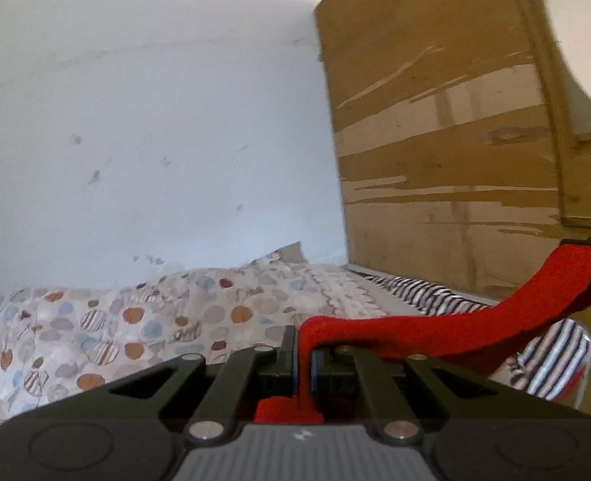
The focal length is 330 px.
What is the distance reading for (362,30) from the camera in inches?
56.41

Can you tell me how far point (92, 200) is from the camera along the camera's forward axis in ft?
4.981

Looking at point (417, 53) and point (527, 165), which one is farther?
point (417, 53)

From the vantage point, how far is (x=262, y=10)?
5.742 feet

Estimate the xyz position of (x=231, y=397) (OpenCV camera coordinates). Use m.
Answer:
(-0.015, 0.037, 0.071)

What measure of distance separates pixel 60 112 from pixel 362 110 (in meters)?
1.663

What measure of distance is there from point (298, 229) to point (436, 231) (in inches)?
33.56

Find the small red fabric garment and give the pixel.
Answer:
(456, 332)

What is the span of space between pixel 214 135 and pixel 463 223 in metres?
1.326

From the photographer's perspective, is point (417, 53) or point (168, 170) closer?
point (417, 53)

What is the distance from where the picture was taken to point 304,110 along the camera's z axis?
1.881 m

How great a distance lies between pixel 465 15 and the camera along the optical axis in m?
0.851

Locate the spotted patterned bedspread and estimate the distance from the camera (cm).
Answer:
(121, 322), 75.8 cm

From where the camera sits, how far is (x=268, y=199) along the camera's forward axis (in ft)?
6.043

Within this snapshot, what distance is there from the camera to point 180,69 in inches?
64.03

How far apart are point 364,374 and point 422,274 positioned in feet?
4.576

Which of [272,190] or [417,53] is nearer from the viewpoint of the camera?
[417,53]

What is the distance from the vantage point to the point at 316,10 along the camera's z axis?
1823 millimetres

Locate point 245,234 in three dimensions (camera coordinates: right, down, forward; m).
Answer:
(-0.272, -0.034, 1.810)
